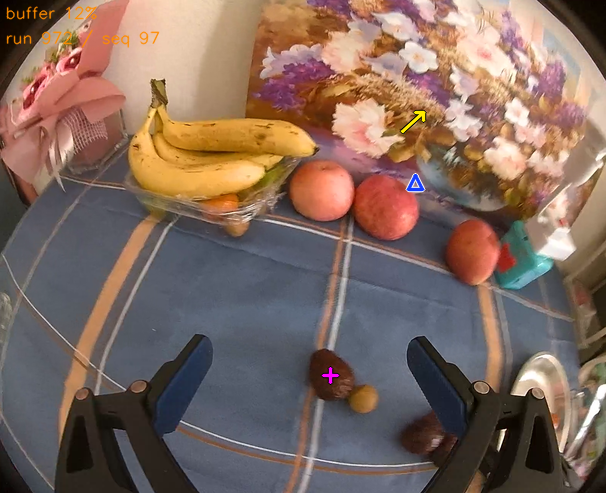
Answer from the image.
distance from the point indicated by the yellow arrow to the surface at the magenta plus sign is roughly 290 mm
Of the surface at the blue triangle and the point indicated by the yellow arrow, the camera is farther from the surface at the blue triangle.
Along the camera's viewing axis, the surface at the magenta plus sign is 151 mm out.
